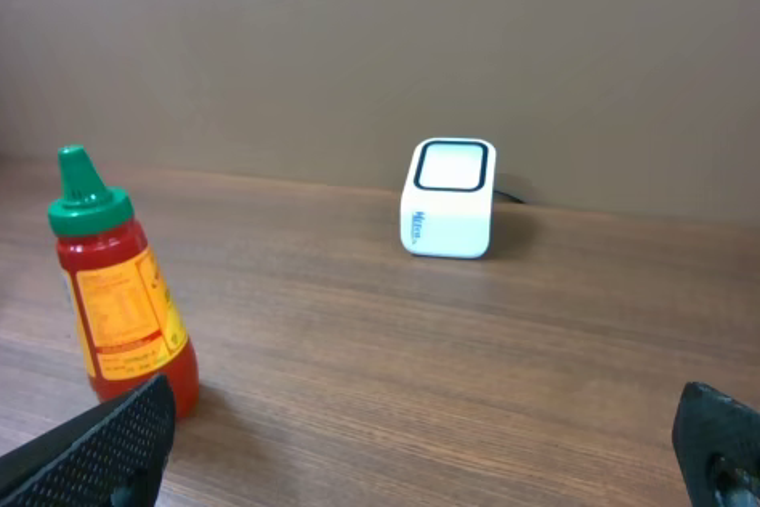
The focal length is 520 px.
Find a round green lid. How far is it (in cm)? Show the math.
Location: (93, 209)
Opposite edges: (90, 159), (90, 235)
Span in the image = 235 - 159 = 76 px
Physical span ≈ 4.2 cm
Distance = focal length · physical span / span in the image = 520 · 4.2 / 76 = 28.7 cm
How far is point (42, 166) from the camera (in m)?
0.84
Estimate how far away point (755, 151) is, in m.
0.54
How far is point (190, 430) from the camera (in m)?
0.33
